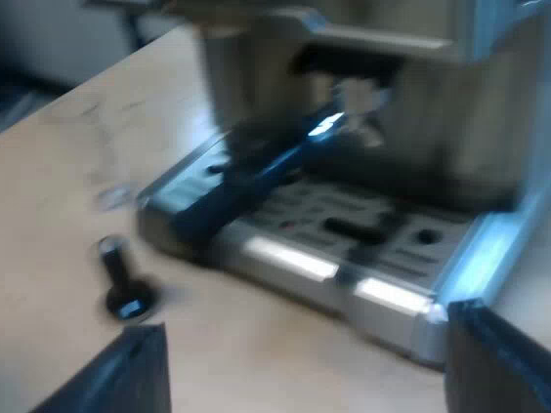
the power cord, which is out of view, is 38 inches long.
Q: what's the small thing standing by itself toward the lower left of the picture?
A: it's a small black object with a narrow stem and a wide round base, which looks like a coffee tamper.
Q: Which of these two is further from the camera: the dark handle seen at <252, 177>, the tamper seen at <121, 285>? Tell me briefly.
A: The tamper, I'd say.
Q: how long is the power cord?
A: the power cord is 38 inches long.
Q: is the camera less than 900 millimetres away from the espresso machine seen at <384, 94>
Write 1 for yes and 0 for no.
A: 1
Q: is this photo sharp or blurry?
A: it's pretty blurry, with soft edges all over.
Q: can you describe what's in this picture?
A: a silver machine that looks like an espresso maker sits on a light tabletop, with a dark handle sticking out over its slotted metal tray and a small black object standing nearby.
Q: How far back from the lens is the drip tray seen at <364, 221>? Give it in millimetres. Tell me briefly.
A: I'd estimate 481 millimetres.
